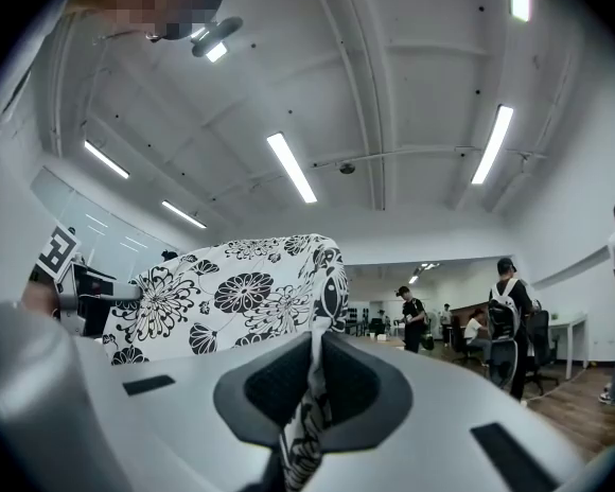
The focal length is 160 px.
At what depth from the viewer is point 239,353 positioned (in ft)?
0.220

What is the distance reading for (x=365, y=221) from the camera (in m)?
2.761

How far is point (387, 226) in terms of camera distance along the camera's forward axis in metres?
2.600

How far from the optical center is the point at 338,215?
296.2 cm

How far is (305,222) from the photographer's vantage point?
3116 mm

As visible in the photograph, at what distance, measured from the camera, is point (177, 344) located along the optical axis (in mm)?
155

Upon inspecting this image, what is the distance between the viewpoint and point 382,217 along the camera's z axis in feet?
8.818
